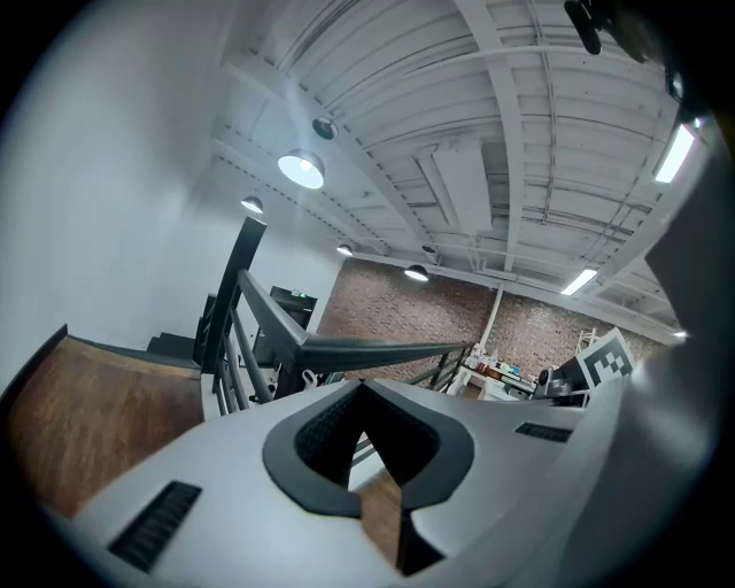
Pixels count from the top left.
- Which is farther away in this picture, pixel 458,263 or pixel 247,273?
- pixel 458,263
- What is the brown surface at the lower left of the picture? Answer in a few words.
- A wooden floor.
- Next: pixel 477,353 or the railing near 343,351, which is closer to the camera?
- the railing near 343,351
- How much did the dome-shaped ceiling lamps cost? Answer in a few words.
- Can't tell from the photo.
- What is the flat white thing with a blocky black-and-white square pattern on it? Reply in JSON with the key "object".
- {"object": "fiducial marker"}
